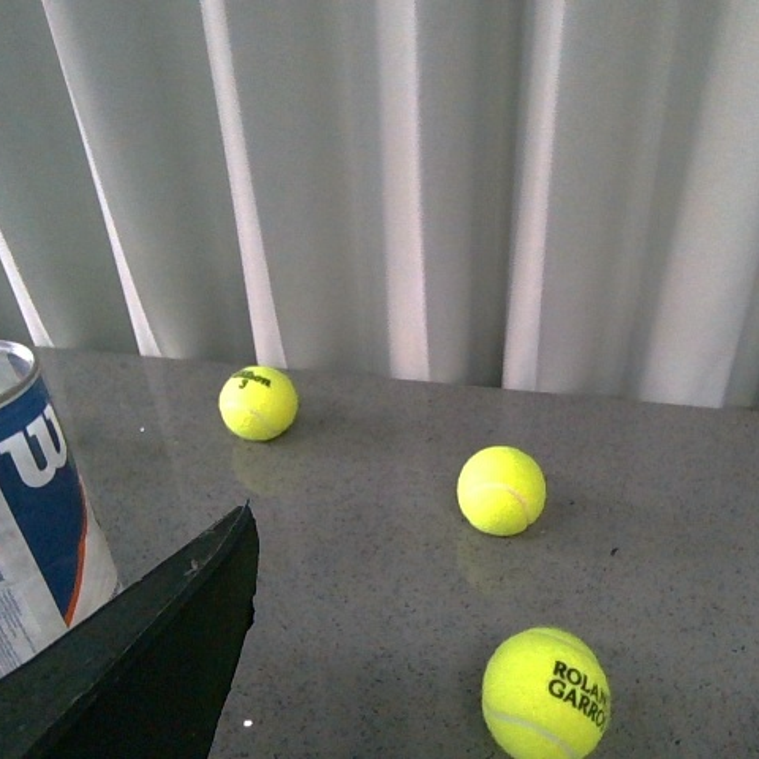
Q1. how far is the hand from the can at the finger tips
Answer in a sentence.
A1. It measures 0.233 m.

